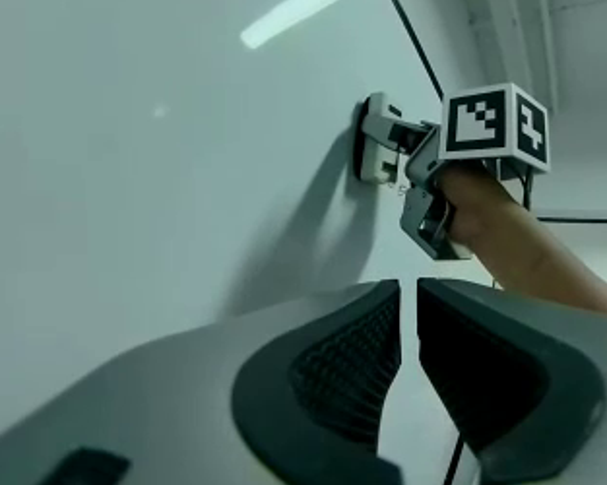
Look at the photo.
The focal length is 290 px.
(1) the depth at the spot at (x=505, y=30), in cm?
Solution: That's 129.7 cm.
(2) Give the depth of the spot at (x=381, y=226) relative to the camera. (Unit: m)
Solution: Close to 0.390 m.
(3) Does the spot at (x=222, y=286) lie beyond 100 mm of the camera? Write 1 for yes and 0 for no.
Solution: 1
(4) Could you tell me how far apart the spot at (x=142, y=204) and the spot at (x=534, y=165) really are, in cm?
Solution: roughly 29.6 cm
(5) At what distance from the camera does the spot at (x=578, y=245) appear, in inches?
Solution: It's roughly 60.4 in from the lens.
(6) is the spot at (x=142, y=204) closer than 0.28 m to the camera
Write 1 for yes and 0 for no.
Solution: 1
